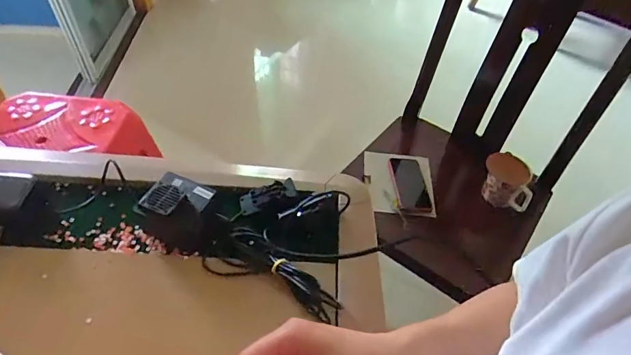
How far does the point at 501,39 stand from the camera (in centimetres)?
100.0

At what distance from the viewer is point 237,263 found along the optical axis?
1.675 feet

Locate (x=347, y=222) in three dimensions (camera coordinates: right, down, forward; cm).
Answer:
(4.3, 6.0, 57.3)

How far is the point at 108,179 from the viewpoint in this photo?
581 millimetres

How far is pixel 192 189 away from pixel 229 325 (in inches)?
7.10

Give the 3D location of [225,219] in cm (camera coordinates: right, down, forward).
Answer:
(-11.2, 5.2, 53.1)

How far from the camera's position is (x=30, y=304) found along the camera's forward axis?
1.538 ft

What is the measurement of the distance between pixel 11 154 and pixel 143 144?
33.0 centimetres

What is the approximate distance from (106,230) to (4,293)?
0.122 metres

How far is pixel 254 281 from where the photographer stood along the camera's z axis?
48.5 cm

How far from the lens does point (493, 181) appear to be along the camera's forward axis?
0.980 meters

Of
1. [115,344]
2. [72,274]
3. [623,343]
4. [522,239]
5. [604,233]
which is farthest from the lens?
[522,239]

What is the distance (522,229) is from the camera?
0.993 meters

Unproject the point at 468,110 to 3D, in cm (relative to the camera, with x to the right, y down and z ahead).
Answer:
(39.4, -17.4, 110.7)

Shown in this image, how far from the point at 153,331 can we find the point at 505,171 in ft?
2.690

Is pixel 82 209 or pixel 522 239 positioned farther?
pixel 522 239

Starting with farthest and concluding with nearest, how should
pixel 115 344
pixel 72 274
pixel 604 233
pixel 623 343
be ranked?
pixel 72 274 → pixel 115 344 → pixel 604 233 → pixel 623 343

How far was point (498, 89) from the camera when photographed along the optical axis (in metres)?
1.055

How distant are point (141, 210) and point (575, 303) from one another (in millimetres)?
448

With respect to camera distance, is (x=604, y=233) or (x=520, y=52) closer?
(x=604, y=233)

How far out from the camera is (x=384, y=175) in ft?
3.480

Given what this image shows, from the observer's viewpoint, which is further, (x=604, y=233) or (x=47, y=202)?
(x=47, y=202)

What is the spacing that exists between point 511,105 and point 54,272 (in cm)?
101.9
